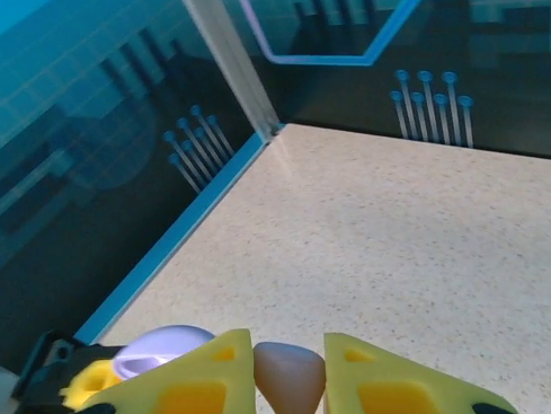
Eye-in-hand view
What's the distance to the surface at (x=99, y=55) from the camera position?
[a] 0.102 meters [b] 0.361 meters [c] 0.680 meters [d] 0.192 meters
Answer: [c] 0.680 meters
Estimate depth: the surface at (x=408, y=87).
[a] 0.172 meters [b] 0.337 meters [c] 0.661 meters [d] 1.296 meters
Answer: [c] 0.661 meters
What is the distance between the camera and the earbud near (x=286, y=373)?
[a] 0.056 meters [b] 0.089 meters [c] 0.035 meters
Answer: [b] 0.089 meters
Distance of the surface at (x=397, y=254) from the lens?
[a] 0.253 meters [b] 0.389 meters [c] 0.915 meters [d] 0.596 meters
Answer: [d] 0.596 meters
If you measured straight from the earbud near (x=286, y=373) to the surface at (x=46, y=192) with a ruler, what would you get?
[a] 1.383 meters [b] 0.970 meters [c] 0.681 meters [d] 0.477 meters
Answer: [c] 0.681 meters
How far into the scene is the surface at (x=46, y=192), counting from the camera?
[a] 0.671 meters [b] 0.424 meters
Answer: [a] 0.671 meters
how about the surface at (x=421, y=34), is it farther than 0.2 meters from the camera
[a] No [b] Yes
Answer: [b] Yes
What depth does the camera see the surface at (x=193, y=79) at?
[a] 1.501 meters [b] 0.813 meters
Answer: [b] 0.813 meters
